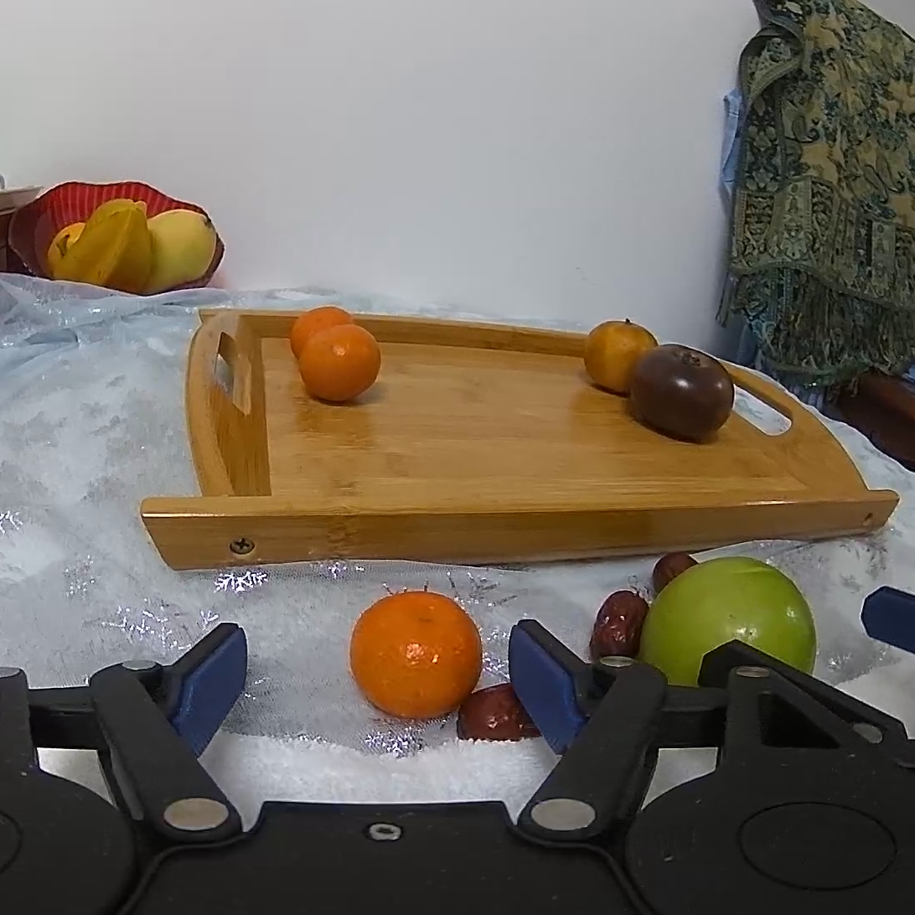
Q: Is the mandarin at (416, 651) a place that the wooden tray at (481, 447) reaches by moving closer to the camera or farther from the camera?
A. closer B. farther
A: A
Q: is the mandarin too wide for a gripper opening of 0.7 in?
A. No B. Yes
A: B
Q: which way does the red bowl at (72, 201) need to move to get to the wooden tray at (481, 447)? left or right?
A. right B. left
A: A
